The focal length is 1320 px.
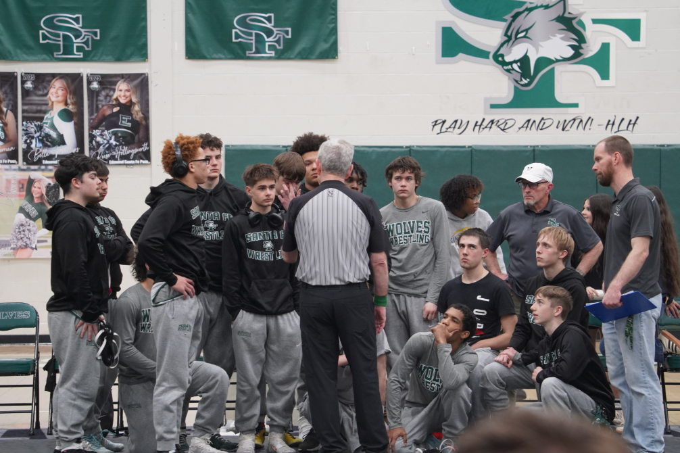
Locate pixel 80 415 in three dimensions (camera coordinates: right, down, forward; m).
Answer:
(-1.46, 1.06, 7.40)

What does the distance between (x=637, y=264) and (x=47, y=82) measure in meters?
10.1

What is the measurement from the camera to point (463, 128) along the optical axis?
1591cm

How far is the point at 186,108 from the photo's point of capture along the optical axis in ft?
52.2

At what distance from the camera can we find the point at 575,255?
32.7 feet

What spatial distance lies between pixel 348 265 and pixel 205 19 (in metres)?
9.13

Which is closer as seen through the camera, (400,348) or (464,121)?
(400,348)

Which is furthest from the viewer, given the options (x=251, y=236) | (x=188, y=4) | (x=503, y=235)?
(x=188, y=4)

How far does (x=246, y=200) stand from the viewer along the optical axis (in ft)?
29.5

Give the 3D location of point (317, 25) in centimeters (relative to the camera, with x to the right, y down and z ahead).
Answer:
(-27, -240, 1569)

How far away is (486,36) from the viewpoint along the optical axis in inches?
621

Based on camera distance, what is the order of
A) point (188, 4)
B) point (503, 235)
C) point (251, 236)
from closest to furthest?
point (251, 236) → point (503, 235) → point (188, 4)

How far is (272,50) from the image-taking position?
1577 centimetres

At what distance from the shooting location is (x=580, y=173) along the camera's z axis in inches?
617

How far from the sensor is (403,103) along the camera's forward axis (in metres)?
15.9

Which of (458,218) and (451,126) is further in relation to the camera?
(451,126)

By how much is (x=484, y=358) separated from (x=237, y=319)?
156 centimetres

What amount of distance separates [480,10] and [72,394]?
31.4 ft

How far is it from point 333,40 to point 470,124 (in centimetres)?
194

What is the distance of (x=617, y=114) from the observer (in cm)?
1581

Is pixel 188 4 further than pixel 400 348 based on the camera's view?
Yes

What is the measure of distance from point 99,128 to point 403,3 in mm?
3936

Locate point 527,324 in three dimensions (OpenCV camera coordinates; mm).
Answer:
(1180, 614, 8281)
